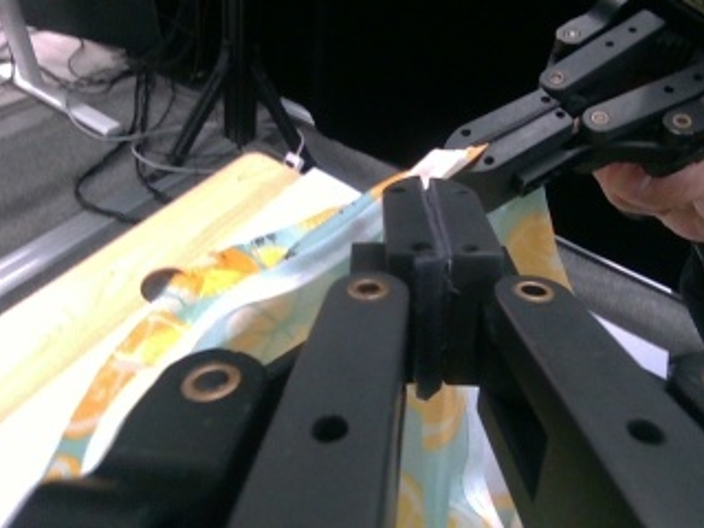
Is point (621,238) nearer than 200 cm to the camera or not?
Yes
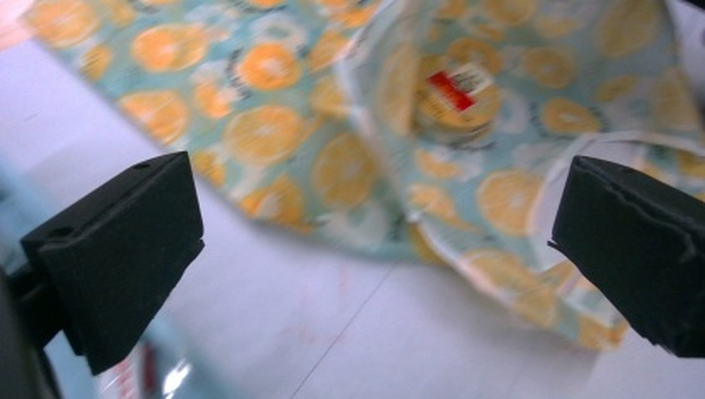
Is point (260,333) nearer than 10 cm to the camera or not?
No
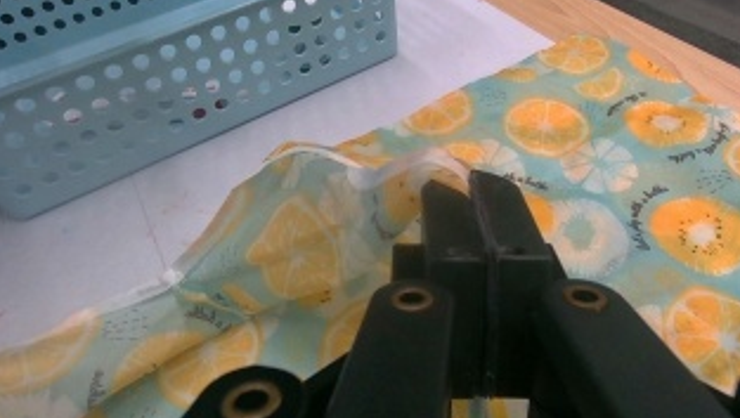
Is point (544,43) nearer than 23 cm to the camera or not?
No
